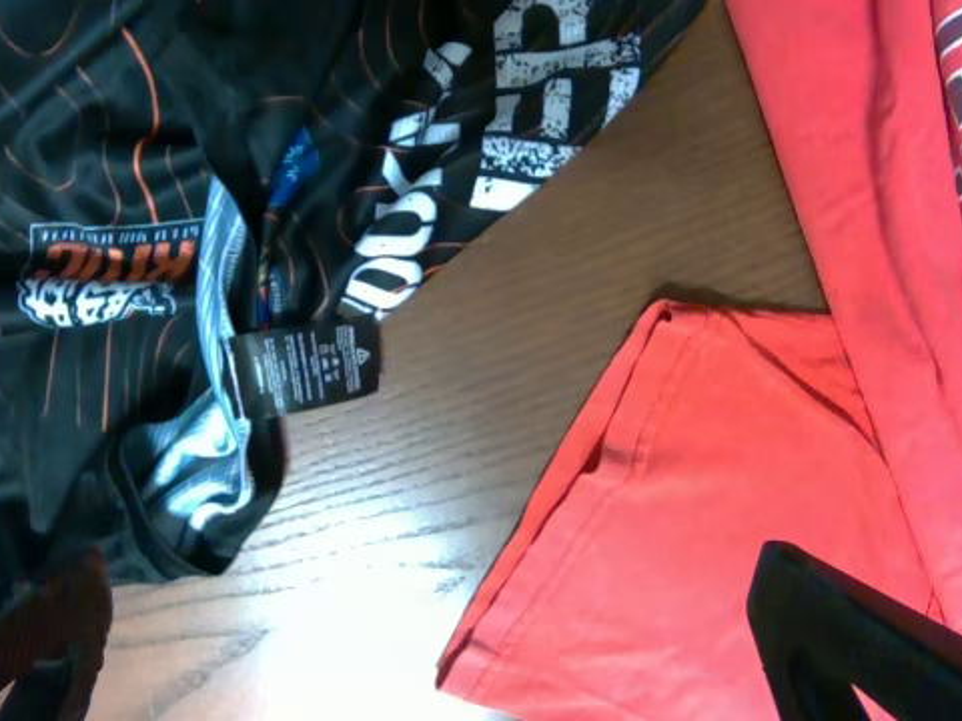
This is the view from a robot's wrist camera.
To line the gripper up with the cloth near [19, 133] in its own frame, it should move 0.152 m left and 0.048 m up.
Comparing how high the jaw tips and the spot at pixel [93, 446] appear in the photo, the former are lower.
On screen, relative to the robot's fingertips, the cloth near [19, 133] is higher.
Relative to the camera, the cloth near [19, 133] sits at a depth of 0.239 m.
